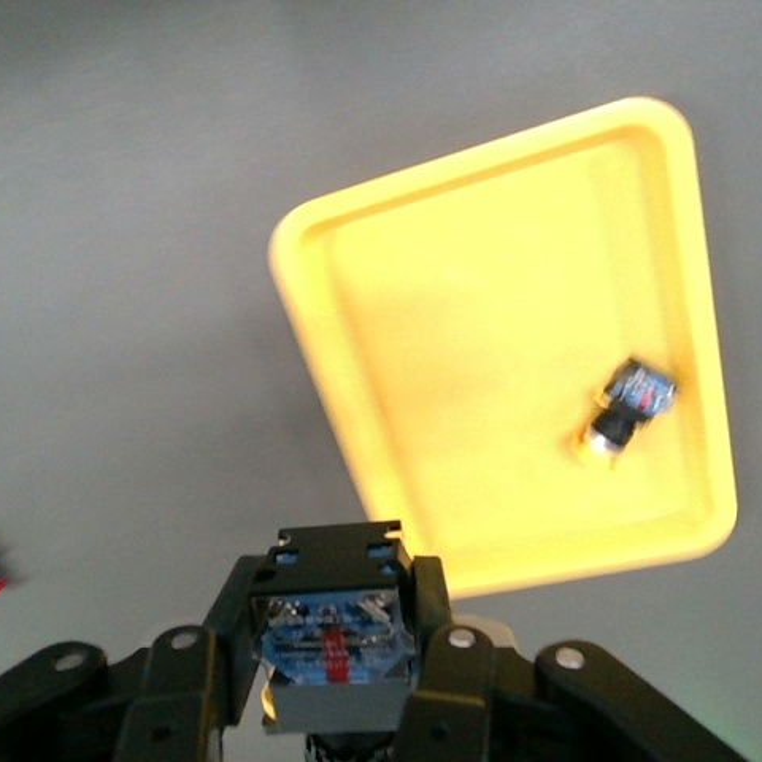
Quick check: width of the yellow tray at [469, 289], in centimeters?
27.0 centimeters.
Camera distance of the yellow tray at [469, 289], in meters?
0.431 meters.
